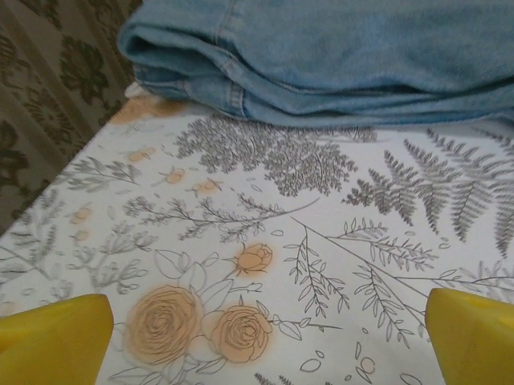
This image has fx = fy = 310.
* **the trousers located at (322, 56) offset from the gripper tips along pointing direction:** 18.7 cm
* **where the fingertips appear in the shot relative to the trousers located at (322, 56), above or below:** below
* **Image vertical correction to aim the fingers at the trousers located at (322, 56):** up
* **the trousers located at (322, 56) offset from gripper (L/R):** right by 4.5 cm
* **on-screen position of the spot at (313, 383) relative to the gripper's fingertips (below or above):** below
